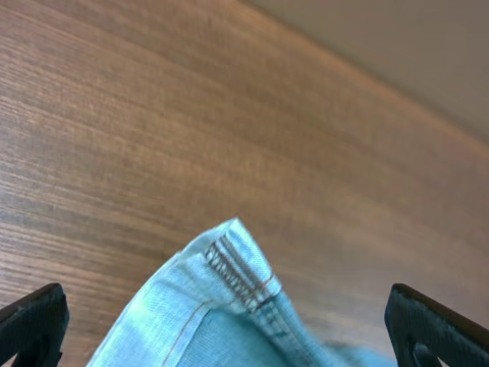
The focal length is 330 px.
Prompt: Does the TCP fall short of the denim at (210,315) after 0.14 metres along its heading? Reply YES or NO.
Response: NO

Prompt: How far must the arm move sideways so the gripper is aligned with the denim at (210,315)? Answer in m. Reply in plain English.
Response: With respect to the gripper tips, the lateral displacement of the denim at (210,315) is 0.010 metres to the left.

